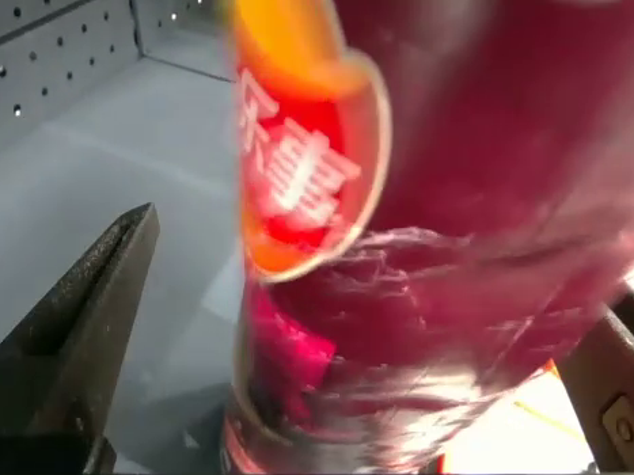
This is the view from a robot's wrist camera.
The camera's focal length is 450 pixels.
closest to cam between point (34, 230) and point (173, 448)? Point (173, 448)
Which is the more distant of point (107, 212) and point (630, 335)? Point (107, 212)
Camera distance of point (18, 68)? 26.4cm
Tell me how far into the scene point (169, 231) sits, measured from the camera. 23.1cm
Judging from the image, how far is point (630, 335) from point (34, 230)? 24.0cm
Camera distance of point (14, 84)? 26.4cm
Roughly how far is point (169, 231) from point (14, 84) in the actual scene? 14.5cm
